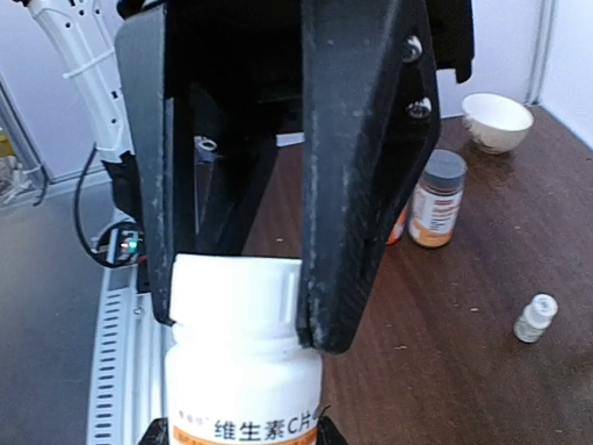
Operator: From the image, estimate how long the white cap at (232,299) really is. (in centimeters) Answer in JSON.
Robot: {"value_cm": 2}
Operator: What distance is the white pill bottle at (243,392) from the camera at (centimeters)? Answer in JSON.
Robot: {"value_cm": 6}
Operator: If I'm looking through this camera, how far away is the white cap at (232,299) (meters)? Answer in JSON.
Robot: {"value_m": 0.07}
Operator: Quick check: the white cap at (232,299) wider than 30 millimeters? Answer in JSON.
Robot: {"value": false}
